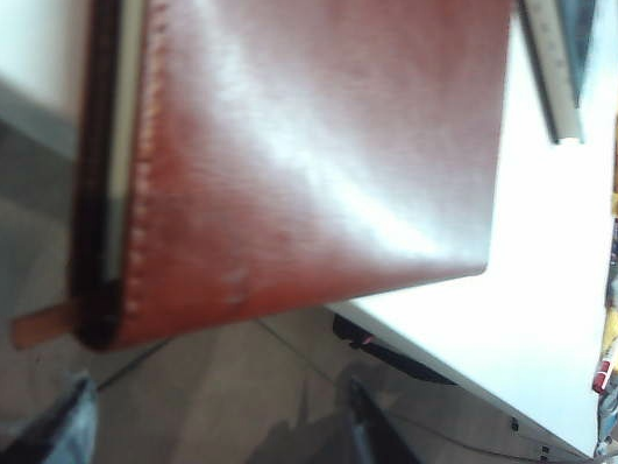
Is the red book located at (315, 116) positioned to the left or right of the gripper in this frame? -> Right
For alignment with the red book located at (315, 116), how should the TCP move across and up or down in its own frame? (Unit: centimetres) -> Right by 2.1 centimetres / up by 3.0 centimetres
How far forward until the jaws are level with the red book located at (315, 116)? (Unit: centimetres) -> About 6.1 centimetres
